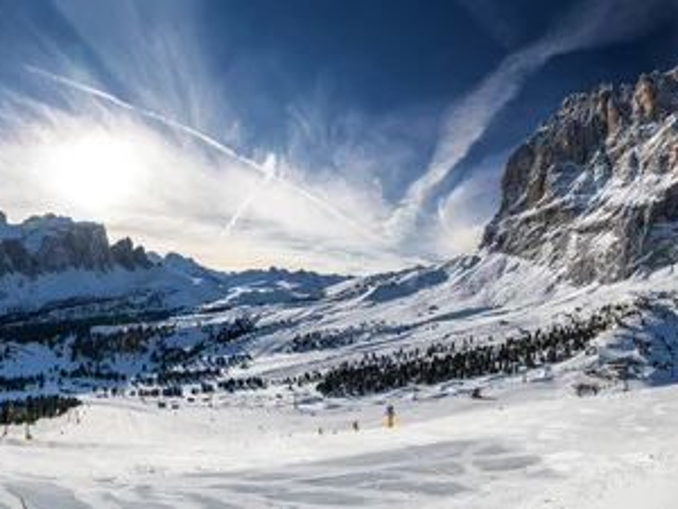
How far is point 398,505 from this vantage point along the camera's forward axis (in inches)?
801

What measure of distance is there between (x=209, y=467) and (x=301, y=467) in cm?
614

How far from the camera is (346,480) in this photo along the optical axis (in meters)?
23.8

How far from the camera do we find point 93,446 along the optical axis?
46.8 m

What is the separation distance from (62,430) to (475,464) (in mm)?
71294

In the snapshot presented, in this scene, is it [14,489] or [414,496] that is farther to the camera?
[14,489]

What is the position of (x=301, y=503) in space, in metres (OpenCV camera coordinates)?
(-1.23, 8.45, 21.97)

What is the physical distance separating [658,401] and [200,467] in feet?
69.6

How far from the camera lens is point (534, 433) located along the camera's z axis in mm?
26025

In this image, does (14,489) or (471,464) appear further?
(14,489)

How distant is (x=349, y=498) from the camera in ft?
71.6

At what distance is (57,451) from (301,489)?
2673 centimetres

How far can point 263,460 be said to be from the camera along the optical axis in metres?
30.0

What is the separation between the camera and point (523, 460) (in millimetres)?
22200

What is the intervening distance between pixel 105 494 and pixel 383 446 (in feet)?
37.7

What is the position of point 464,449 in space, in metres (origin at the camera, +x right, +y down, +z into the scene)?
(5.06, 7.75, 25.42)

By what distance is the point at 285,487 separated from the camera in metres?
24.0

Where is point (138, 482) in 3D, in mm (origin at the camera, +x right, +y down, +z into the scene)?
(-8486, 9735, 27953)

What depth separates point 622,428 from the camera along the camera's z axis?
76.8ft

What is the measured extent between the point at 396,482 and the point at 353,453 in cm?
554
